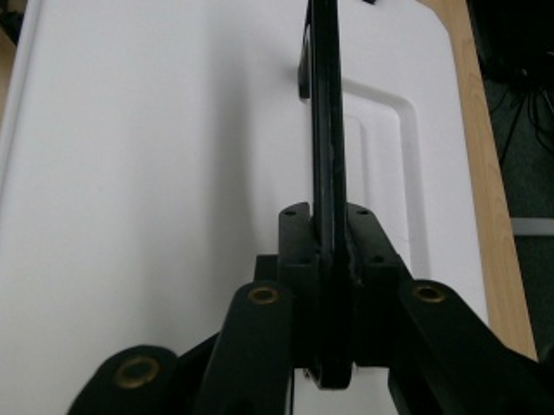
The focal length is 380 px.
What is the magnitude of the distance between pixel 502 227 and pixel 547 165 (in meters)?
1.31

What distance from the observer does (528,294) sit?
127.4 cm

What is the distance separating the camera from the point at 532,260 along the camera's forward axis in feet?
4.30

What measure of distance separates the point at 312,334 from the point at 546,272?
1.60m

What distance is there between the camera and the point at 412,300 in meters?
0.07

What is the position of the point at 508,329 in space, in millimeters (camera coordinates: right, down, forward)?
(257, 136, 406)

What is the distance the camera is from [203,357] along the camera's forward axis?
0.07 metres

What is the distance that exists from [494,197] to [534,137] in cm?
129.1

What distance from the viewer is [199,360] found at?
0.220ft

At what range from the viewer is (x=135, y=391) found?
2.11 inches

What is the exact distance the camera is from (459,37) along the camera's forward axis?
0.47 meters

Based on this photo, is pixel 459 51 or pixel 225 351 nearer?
pixel 225 351

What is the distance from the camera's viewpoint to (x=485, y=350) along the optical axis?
5.6cm

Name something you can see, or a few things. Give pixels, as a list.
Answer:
- lid (141, 173)
- thin handle (324, 104)

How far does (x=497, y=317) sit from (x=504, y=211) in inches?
4.87

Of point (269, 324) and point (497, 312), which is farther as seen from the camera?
point (497, 312)

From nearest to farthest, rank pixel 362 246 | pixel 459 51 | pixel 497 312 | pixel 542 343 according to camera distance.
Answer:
pixel 362 246, pixel 497 312, pixel 459 51, pixel 542 343

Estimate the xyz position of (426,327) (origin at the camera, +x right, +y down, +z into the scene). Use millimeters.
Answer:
(25, 20, 62)
